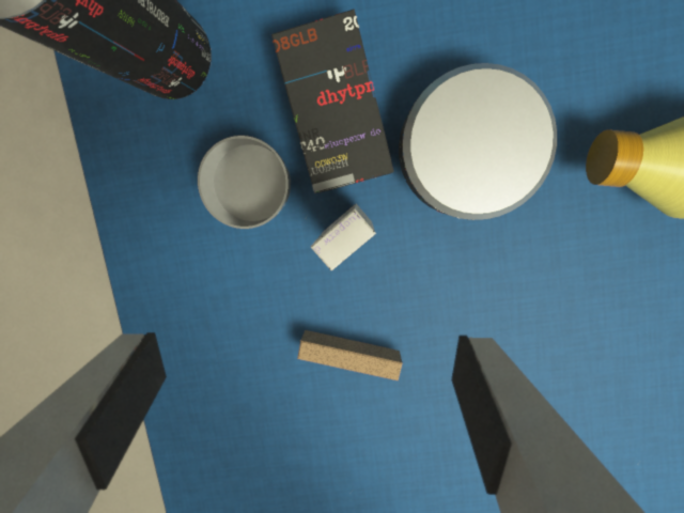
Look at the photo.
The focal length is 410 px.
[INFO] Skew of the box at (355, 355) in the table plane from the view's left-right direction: 12°
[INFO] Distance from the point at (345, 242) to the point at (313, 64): 0.105 m
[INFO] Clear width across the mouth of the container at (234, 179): 0.052 m
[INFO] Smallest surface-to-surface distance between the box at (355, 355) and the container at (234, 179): 0.078 m
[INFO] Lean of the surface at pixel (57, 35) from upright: 0°
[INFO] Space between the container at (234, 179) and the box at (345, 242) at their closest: 0.028 m
